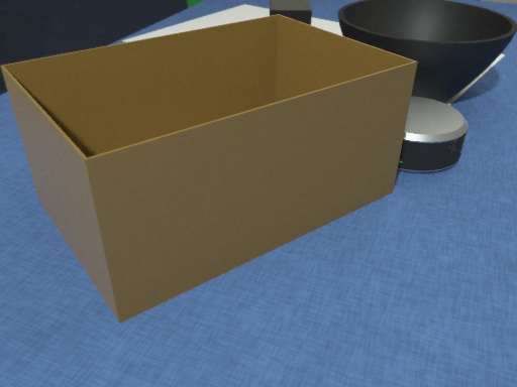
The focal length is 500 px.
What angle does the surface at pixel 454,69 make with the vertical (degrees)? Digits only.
27

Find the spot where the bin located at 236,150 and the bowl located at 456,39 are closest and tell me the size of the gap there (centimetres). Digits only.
8.4

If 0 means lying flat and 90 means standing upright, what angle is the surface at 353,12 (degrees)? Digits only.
74

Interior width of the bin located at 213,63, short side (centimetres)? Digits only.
14.3

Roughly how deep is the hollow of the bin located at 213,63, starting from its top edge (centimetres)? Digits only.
10.1

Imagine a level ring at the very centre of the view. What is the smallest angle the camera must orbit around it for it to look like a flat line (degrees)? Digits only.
34

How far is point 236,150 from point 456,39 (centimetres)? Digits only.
40.3

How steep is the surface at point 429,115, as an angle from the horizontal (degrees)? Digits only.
0

